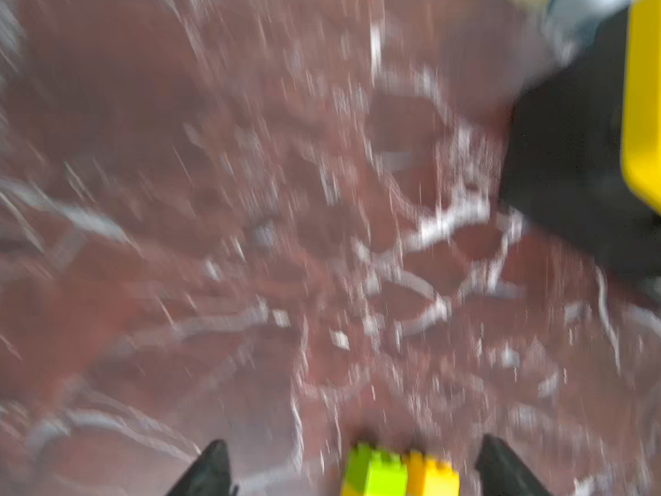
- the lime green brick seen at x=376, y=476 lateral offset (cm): right by 1.6
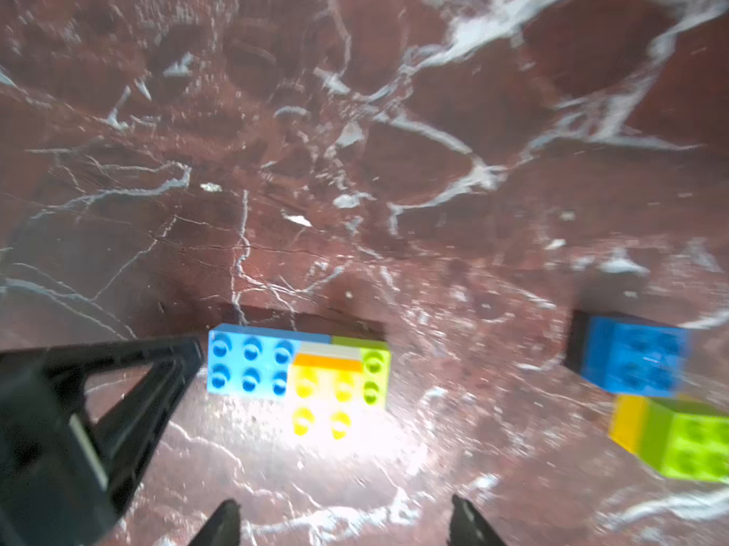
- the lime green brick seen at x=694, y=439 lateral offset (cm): right by 17.1
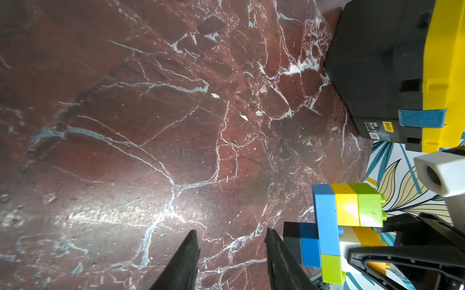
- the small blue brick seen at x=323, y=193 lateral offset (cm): right by 9.7
